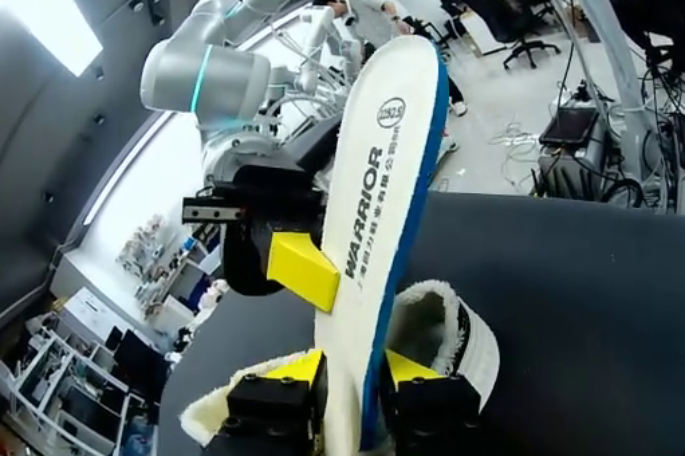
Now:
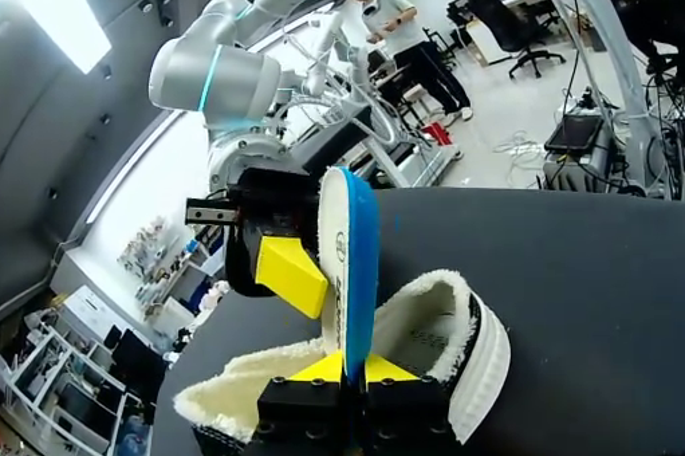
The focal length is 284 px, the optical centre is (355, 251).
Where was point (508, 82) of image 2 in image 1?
[503, 73]
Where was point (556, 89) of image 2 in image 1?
[551, 80]
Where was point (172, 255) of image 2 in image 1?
[170, 253]
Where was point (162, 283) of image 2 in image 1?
[161, 282]
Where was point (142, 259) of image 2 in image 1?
[140, 258]
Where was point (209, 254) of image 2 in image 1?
[207, 251]
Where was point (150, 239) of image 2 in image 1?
[148, 238]
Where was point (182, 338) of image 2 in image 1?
[183, 337]
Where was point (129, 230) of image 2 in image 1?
[126, 229]
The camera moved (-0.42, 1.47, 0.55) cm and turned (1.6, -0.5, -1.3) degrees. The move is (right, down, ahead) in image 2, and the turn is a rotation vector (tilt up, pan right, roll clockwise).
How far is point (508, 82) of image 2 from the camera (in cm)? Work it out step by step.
In image 1: (503, 73)
Lens distortion: too large to triangulate
Estimated depth ≈ 225.8 cm
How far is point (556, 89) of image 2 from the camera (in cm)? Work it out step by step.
In image 1: (551, 80)
Lens distortion: too large to triangulate
Estimated depth ≈ 161.1 cm
